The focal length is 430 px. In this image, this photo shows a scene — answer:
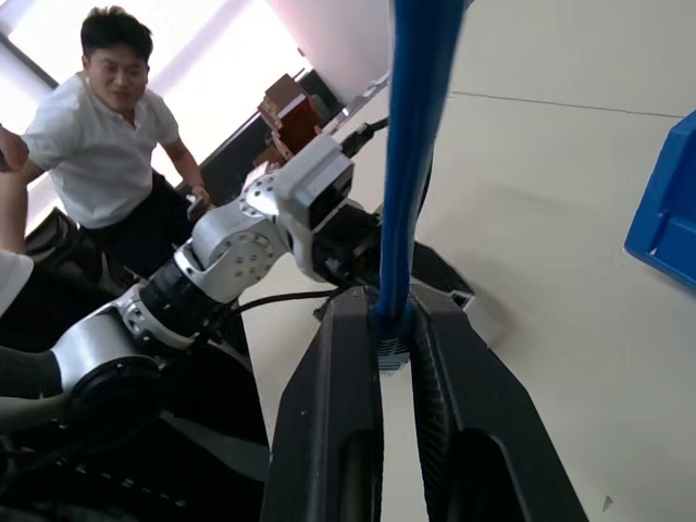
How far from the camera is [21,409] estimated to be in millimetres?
275

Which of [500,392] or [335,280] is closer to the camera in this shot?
[500,392]

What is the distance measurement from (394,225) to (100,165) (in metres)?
1.166

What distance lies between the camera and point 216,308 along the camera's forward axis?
1.087ft

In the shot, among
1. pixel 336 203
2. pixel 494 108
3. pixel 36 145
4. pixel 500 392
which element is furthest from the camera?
pixel 36 145

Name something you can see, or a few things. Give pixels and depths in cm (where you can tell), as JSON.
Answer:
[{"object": "person", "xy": [104, 141], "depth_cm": 102.0}, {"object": "cable", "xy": [414, 129]}]

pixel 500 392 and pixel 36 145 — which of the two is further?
pixel 36 145

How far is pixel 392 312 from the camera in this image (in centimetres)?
8.4

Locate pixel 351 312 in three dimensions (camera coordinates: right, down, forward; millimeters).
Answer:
(2, 9, 79)

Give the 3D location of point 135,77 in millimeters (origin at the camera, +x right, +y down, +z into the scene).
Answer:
(-491, -433, 1002)

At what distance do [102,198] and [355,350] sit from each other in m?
1.189

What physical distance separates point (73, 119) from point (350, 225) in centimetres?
100.4

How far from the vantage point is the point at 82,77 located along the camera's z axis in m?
0.999

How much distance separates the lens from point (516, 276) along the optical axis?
291mm

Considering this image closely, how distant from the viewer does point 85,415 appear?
0.299m

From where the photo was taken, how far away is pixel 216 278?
313mm

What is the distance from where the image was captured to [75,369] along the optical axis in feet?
0.977

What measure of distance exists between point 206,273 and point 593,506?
261 mm
